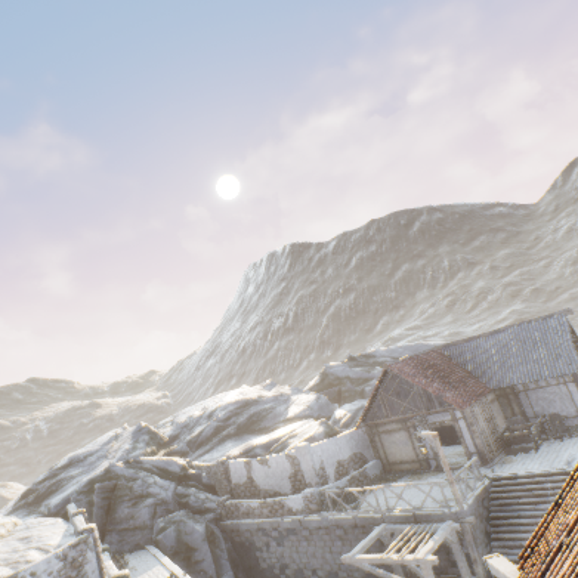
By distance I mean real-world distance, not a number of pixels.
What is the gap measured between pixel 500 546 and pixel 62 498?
25.3 metres

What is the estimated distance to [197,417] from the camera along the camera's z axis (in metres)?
41.2

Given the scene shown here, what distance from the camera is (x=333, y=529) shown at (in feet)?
75.4

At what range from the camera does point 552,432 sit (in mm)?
27364

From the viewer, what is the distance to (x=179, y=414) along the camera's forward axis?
45.0 metres

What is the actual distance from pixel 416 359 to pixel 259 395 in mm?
18420

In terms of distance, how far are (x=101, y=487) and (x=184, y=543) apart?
6283mm

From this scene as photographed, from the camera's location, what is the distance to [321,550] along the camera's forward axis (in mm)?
23196

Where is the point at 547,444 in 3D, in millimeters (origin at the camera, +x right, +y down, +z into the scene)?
(12776, 7993, 26335)

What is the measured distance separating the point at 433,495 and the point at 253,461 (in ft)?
31.9

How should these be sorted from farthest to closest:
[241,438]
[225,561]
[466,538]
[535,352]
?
[241,438], [535,352], [225,561], [466,538]

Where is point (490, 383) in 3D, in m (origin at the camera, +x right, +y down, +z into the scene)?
(11.24, 5.59, 29.43)

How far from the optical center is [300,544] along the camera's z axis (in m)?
23.9

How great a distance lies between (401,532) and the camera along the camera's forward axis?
68.9 ft

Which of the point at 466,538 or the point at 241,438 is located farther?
the point at 241,438

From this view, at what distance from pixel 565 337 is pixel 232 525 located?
68.9 ft

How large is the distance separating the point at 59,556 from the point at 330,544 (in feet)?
40.6

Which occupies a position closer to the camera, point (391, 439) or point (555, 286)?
point (391, 439)

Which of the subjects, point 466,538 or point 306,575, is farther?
point 306,575

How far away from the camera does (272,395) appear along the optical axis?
143ft

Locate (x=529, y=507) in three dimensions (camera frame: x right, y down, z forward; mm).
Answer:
(9529, 8997, 21001)

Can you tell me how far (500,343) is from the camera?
30620 mm

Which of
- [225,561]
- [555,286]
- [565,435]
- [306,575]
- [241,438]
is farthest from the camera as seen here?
[555,286]
